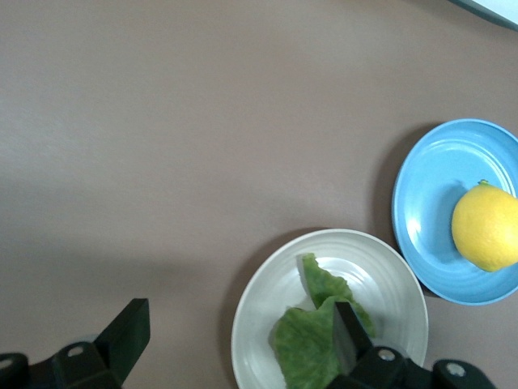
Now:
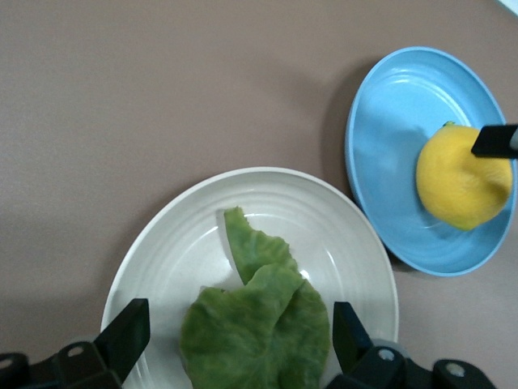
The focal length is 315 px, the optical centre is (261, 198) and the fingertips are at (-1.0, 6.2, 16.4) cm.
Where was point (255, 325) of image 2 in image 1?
[323, 334]
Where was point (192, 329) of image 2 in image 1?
[281, 334]
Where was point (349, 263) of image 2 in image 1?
[392, 291]
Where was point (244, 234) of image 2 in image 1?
[316, 273]
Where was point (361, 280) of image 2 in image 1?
[401, 305]
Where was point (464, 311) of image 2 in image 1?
[490, 332]
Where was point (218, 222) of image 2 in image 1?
[297, 263]
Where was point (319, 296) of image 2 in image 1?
[367, 315]
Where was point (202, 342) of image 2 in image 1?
[288, 342]
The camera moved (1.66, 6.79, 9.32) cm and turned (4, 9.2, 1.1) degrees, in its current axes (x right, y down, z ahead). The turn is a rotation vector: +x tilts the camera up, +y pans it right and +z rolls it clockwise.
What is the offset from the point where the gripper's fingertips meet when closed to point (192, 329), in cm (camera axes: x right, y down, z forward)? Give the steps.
In image 1: (281, 334)
Lens distortion: small
With the camera's turn undone = (281, 334) rotated by (-4, -9.2, -1.1) degrees = (233, 361)
Disparity in x = 233 - 192 = 41 px
Pixels from centre = 233 - 261 = -28 px
Depth = (focal length · move right - pixels from centre · move ahead) / disparity = (315 · 1.66 - (-28) · 9.32) / 41 = (522.9 - (-260.96)) / 41 = 783.86 / 41 = 19.1 cm
Right of the camera = (x - centre x) · depth / focal length = (192 - 261) · 19.1 / 315 = -4.2 cm
Down from the camera = (y - centre y) · depth / focal length = (329 - 198) · 19.1 / 315 = 7.9 cm
Offset = (right, down, depth) - fingertips = (-4.2, 7.9, 19.1) - (-1.0, 6.2, 16.4) = (-3.2, 1.7, 2.7) cm
Between the fingers? no
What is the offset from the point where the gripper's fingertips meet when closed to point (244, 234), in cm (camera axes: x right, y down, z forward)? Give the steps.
In image 1: (316, 273)
Lens distortion: small
With the camera's turn undone = (316, 273) rotated by (-4, -9.2, -1.1) degrees = (267, 295)
Disparity in y = 295 - 234 = 61 px
Pixels from centre = 295 - 198 = 97 px
Depth = (focal length · move down - pixels from centre · move ahead) / disparity = (315 · 6.79 - 97 · 9.32) / 61 = (2138.85 - 904.04) / 61 = 1234.81 / 61 = 20.2 cm
Right of the camera = (x - centre x) · depth / focal length = (244 - 261) · 20.2 / 315 = -1.1 cm
Down from the camera = (y - centre y) · depth / focal length = (234 - 198) · 20.2 / 315 = 2.3 cm
Offset = (right, down, depth) - fingertips = (-1.1, 2.3, 20.2) - (-1.0, 6.2, 16.4) = (-0.1, -3.9, 3.8) cm
Between the fingers? no
